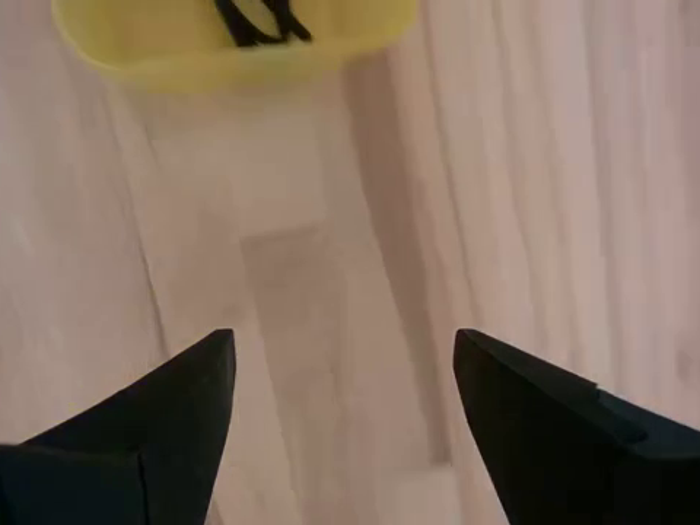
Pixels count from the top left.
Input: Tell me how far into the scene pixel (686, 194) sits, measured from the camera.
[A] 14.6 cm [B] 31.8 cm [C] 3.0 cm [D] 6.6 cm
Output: [B]
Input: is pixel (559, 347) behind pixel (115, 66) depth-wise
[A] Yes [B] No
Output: [A]
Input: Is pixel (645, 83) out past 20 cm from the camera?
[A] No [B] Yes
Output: [B]
